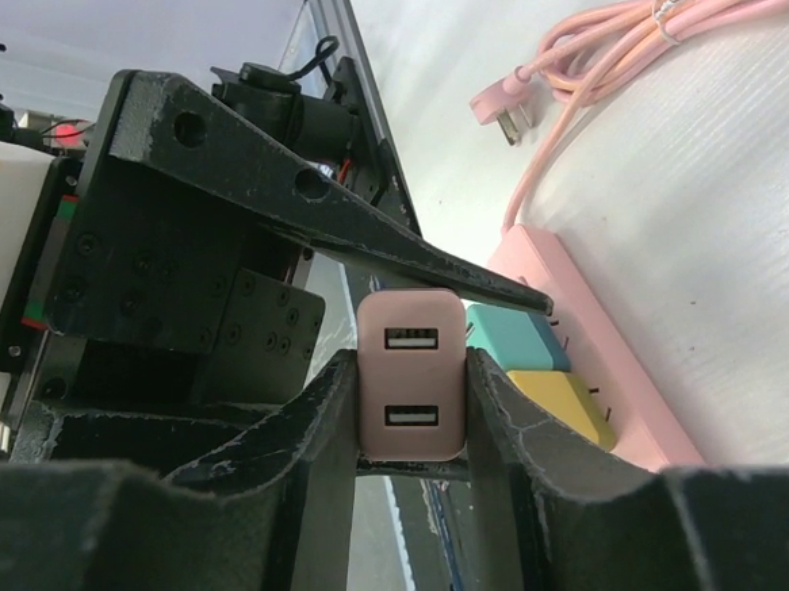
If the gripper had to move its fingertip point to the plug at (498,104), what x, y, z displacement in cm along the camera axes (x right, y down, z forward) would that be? [5.1, -13.2, 20.8]
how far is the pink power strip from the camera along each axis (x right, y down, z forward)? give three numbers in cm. [6.1, -1.8, 32.0]
